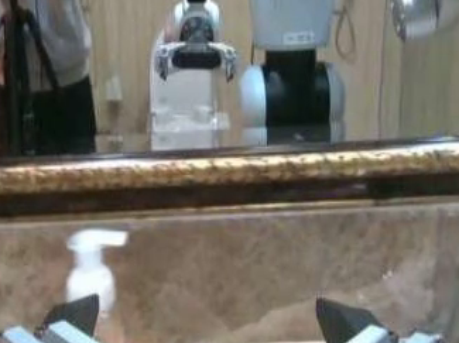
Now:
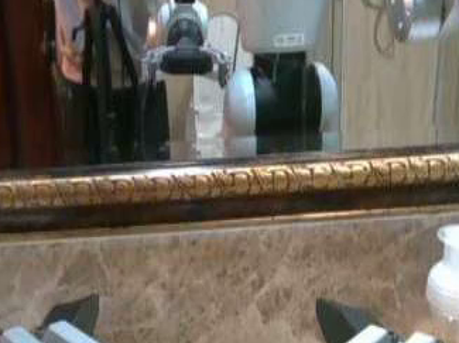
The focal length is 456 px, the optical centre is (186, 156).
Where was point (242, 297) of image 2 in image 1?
out of view
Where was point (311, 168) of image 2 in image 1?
[14, 169]
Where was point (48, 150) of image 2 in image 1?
out of view
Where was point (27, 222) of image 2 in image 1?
out of view
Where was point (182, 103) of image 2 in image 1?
[141, 105]
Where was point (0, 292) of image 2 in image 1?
out of view
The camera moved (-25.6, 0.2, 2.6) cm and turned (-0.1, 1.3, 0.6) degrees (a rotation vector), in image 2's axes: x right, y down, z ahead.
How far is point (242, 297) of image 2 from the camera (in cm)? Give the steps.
Same point in image 1: out of view, so can't triangulate
Depth by eye ≈ 38.5 cm
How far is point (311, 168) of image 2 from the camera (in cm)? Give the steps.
Same point in image 1: (14, 169)
Lens distortion: small
Without the rotation = (14, 169) rotated by (0.1, -1.3, -0.6) degrees = (2, 170)
Shift in x = 2 − 311 = -309 px
Pixels from centre = 2 − 186 = -184 px
Depth = (focal length × move right − pixels from centre × move ahead) ÷ shift = (456 × (-25.6) − (-184) × 2.6) ÷ (-309) = (-11673.6 − (-478.4)) ÷ (-309) = -11195.2 ÷ (-309) = 36.2 cm
